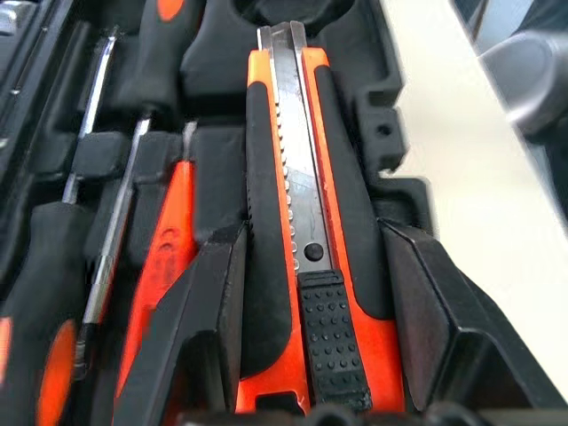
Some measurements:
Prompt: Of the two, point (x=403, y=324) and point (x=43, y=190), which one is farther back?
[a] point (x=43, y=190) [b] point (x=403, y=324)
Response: [a] point (x=43, y=190)

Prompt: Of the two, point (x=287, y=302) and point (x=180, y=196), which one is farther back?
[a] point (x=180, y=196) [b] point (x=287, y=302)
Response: [a] point (x=180, y=196)

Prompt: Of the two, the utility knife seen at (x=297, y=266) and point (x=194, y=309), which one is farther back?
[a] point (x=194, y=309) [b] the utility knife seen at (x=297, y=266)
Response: [b] the utility knife seen at (x=297, y=266)

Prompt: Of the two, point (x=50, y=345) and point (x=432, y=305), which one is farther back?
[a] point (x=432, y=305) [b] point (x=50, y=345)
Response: [b] point (x=50, y=345)

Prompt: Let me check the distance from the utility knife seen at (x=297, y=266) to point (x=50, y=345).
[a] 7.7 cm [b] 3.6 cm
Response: [a] 7.7 cm

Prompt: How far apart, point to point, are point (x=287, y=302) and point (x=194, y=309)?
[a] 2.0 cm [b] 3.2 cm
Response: [b] 3.2 cm

